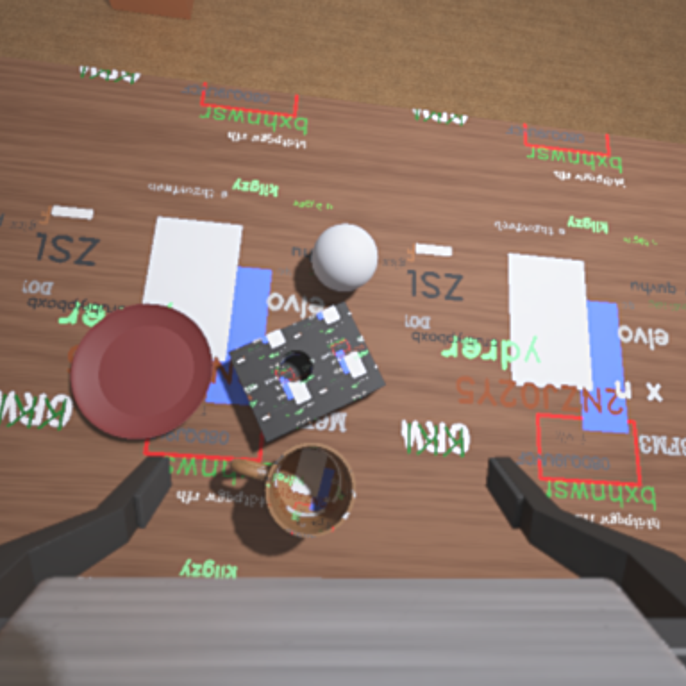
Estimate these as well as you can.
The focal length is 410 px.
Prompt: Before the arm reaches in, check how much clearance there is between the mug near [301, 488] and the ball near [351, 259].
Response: About 6.0 inches.

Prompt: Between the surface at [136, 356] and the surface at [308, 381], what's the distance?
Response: About 6.9 inches.

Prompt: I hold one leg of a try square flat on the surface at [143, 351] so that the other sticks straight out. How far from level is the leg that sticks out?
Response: About 90°.

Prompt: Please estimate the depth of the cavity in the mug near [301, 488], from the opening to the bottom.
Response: About 2.6 inches.

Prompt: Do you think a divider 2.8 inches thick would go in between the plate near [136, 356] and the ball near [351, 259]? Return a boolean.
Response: True

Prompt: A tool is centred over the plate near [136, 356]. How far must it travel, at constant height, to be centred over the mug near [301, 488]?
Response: About 7.6 inches.

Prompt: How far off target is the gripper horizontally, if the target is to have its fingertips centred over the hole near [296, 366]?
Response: About 2.9 inches.

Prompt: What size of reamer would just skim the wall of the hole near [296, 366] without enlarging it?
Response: About 1.3 inches.

